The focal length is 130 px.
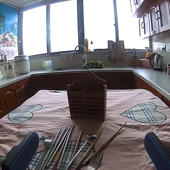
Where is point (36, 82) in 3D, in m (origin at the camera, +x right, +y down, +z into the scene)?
(-0.729, -0.050, 1.798)

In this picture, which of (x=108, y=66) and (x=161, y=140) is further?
(x=108, y=66)

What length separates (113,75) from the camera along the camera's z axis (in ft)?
5.27

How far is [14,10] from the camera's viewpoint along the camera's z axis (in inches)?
81.50

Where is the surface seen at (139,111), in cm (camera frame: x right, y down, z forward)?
(24.0, 11.7, 51.4)

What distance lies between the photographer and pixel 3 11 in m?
1.75

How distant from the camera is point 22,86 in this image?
5.165 feet

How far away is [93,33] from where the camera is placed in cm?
225.9

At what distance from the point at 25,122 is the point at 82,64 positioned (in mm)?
1757

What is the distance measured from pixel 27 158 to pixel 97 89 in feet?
1.46

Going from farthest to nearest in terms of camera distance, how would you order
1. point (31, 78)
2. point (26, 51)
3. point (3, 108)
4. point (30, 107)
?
1. point (26, 51)
2. point (31, 78)
3. point (3, 108)
4. point (30, 107)

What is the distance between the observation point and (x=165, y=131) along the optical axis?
350mm

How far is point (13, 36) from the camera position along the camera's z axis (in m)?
2.19

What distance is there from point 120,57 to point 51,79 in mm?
1105

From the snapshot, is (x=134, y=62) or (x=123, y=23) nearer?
(x=134, y=62)

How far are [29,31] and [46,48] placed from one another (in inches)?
23.81

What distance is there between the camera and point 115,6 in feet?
6.74
